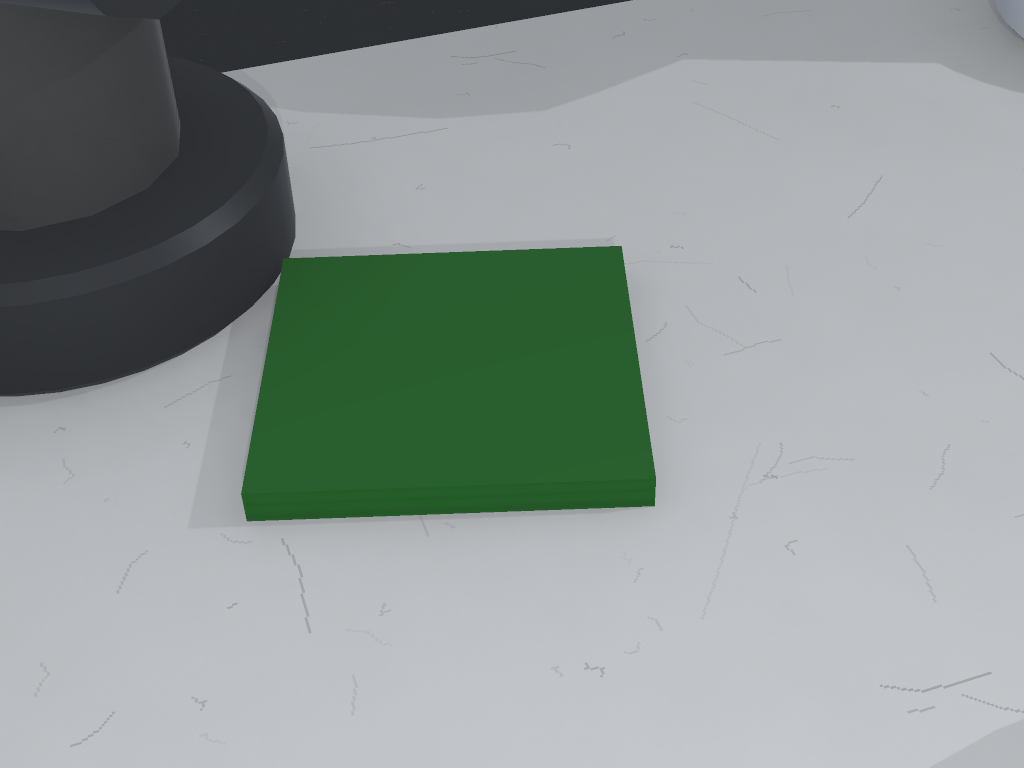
Range to the tile near 450,387?
34.8 centimeters

Range to the spot at pixel 87,97?
34.9 centimeters

Range to the spot at pixel 999,640?
29.3 centimeters

